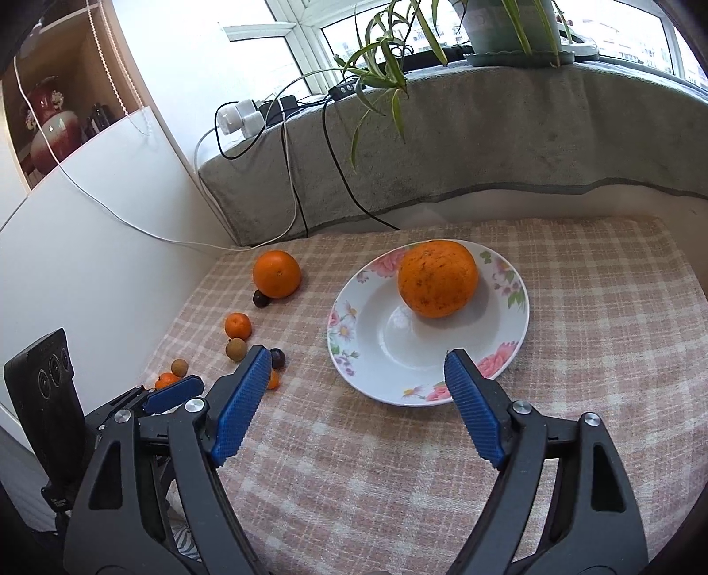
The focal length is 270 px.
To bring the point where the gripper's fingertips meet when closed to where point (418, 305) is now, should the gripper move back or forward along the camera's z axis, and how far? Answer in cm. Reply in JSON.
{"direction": "forward", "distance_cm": 9.4}

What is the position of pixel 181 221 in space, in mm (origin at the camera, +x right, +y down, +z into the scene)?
(-360, -119, 469)

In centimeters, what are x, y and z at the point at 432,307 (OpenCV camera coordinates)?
(6.3, 2.3, 21.7)

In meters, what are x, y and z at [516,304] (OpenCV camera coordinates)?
(0.131, 0.021, 0.194)

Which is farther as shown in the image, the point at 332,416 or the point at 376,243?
the point at 376,243

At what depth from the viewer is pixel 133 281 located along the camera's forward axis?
14.86 inches

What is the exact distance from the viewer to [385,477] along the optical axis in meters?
0.160

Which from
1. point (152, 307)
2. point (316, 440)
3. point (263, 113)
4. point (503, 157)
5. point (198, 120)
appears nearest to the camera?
point (316, 440)

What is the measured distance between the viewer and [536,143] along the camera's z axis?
226 mm

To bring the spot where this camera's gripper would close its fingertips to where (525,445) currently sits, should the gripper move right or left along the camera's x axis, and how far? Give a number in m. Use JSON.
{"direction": "right", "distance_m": 0.045}

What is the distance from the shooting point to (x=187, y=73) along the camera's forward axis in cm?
39.9

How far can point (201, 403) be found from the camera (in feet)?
0.230

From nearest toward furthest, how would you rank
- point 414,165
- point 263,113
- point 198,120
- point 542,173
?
point 542,173
point 414,165
point 263,113
point 198,120

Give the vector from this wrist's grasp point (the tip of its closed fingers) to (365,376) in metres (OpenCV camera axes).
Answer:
(0.006, 0.041, 0.078)

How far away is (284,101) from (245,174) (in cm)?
14.5

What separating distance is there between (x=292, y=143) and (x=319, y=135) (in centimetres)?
4.8

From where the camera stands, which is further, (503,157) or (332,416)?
(503,157)

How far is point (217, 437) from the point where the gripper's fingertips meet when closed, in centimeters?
8.0

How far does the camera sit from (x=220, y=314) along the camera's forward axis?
0.401m

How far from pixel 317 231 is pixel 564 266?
38.6 centimetres

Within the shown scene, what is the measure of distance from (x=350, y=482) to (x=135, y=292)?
47.5cm

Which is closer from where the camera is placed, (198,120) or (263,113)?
(263,113)

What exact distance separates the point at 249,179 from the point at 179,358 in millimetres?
325

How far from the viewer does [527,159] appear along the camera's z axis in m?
0.244

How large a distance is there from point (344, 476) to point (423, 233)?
30.1 centimetres

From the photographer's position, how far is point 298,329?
0.314 m

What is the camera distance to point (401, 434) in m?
0.183
